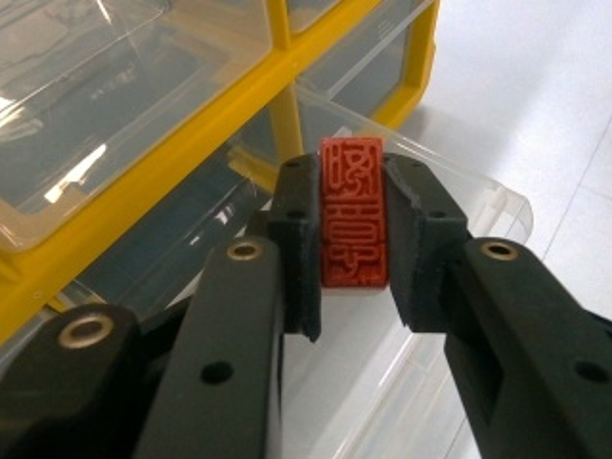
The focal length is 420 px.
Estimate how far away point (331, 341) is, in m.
0.218
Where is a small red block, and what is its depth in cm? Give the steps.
Position in the image: (352, 207)
Edge pixels: (352, 138), (354, 285)
Size in pixels = √((354 − 352)² + (285 − 138)²) = 147 px
Physical size ≈ 4.0 cm
Depth = focal length × physical size ÷ size in pixels = 420 × 4.0 ÷ 147 = 11.4 cm
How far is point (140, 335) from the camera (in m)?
0.066
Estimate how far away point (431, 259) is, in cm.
8.6
